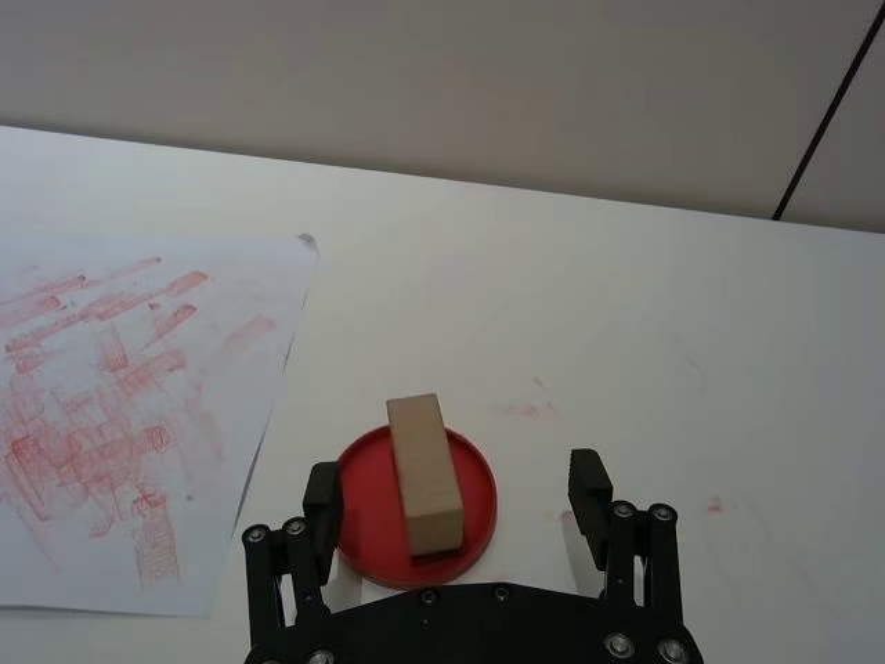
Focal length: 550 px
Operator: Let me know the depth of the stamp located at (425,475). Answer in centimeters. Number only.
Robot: 18
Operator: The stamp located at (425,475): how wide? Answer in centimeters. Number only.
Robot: 2
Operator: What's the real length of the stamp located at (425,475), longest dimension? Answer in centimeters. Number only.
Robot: 5
